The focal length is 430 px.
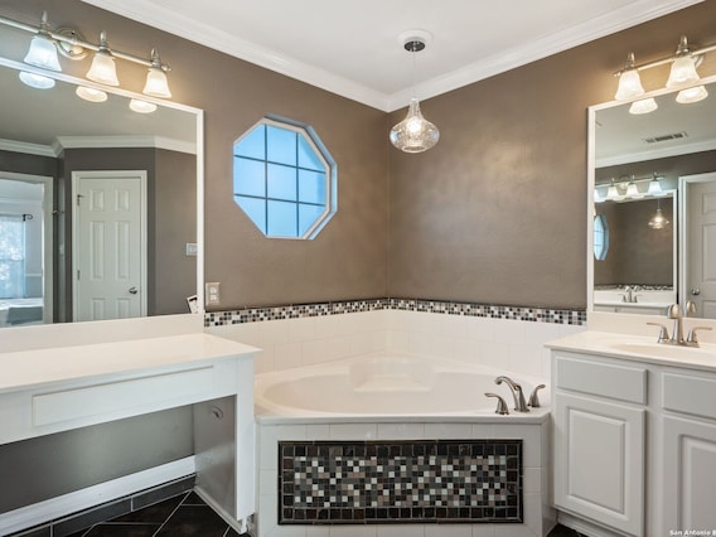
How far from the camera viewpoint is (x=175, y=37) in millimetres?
2346

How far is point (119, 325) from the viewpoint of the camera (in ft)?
7.14

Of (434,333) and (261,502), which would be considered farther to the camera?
(434,333)

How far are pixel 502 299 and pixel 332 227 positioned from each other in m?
1.26

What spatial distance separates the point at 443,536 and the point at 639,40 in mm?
2609

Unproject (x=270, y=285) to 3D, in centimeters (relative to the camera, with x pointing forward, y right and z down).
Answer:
(276, -55, 11)

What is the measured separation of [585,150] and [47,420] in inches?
109

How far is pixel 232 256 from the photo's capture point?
259 cm

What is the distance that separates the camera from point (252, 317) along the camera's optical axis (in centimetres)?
265

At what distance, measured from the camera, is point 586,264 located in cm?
238

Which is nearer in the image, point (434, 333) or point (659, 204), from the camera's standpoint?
point (659, 204)

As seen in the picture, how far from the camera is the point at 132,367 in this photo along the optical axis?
5.52 feet

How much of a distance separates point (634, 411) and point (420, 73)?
237 centimetres

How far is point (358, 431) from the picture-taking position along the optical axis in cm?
192

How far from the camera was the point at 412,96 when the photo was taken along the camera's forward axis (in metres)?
3.20

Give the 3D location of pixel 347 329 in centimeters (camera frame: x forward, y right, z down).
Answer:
(312, -7, 44)

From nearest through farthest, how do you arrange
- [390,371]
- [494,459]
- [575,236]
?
1. [494,459]
2. [575,236]
3. [390,371]

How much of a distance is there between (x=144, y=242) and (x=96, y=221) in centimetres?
23

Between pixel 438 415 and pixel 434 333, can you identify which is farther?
pixel 434 333

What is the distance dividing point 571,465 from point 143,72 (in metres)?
2.81

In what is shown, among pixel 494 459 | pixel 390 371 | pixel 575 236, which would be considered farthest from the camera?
pixel 390 371

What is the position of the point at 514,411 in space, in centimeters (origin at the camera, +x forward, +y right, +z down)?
(203, 75, 68)

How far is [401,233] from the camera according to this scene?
3.35 metres
